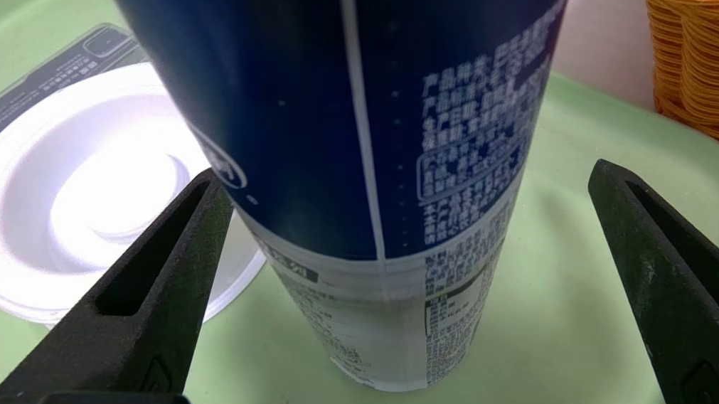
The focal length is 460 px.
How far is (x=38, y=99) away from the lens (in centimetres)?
21.4

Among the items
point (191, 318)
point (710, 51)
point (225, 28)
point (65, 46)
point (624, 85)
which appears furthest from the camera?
point (65, 46)

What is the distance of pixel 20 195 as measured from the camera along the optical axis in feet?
0.54

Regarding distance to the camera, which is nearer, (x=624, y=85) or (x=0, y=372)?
(x=0, y=372)

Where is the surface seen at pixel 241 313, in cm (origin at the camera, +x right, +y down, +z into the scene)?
(-4.2, 4.0, 16.6)

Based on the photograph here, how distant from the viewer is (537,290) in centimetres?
16.0

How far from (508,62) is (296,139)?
0.02m

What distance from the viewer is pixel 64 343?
69mm

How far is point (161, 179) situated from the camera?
17.5 cm

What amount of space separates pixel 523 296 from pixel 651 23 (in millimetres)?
104

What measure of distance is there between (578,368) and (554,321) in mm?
16

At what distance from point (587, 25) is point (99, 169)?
0.24m

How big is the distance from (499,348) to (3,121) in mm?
229

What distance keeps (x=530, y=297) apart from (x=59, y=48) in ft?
0.90

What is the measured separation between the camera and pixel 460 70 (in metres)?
0.04

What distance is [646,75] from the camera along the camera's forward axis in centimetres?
21.0

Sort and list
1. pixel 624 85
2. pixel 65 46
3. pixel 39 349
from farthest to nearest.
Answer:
1. pixel 65 46
2. pixel 624 85
3. pixel 39 349

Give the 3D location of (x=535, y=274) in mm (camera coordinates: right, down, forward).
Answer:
(63, 26, 163)

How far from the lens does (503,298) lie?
0.525ft

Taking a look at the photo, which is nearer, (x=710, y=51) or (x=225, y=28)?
(x=225, y=28)

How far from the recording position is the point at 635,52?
21.9 cm

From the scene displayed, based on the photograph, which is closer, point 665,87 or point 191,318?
point 191,318

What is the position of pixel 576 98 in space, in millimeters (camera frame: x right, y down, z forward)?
(95, -45, 198)
